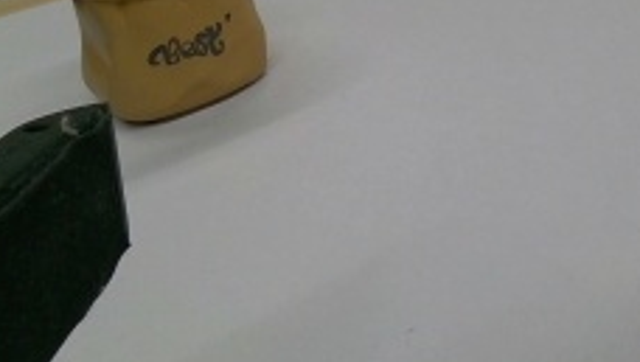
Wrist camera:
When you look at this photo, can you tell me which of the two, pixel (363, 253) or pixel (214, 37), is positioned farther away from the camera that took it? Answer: pixel (214, 37)
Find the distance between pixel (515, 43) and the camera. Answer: 11.3 inches
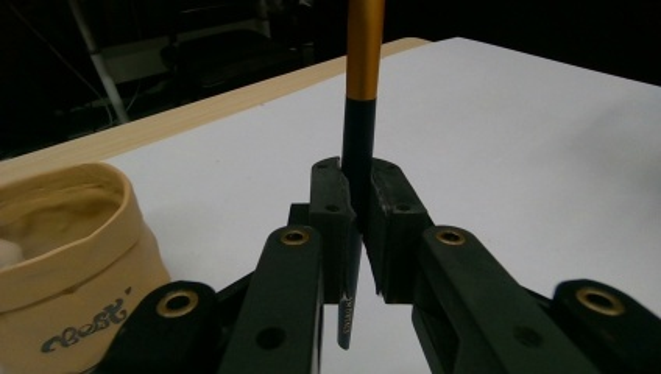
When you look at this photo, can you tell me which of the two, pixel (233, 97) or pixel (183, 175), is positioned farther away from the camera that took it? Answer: pixel (233, 97)
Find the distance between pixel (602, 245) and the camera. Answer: 8.9 inches
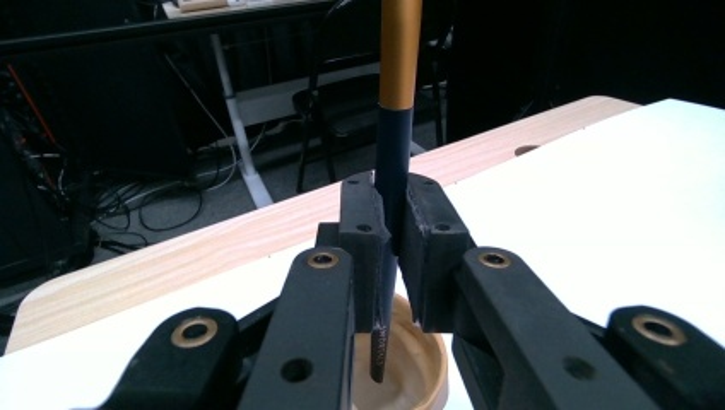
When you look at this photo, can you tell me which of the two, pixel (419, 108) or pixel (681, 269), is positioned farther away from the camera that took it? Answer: pixel (419, 108)
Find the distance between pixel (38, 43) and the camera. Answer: 28.0 inches
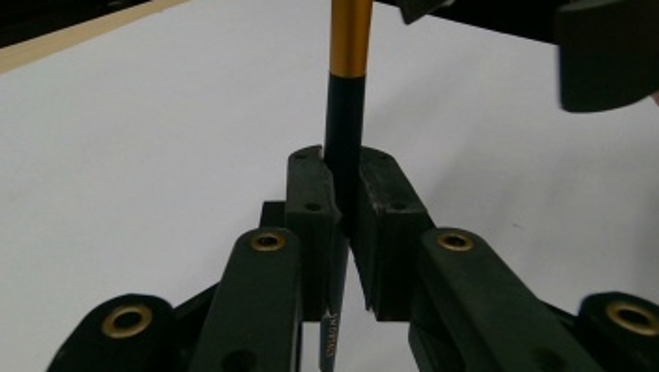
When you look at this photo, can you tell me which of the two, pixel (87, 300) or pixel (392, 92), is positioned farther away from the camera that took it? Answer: pixel (392, 92)
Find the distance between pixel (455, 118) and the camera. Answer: 12.1 inches
